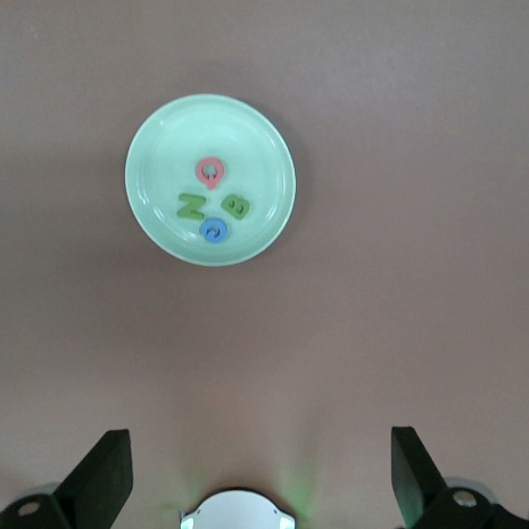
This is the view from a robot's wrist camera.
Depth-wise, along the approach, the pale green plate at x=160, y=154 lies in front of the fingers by 37.7 centimeters.
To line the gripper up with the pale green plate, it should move 13.8 centimeters left and 16.0 centimeters up.
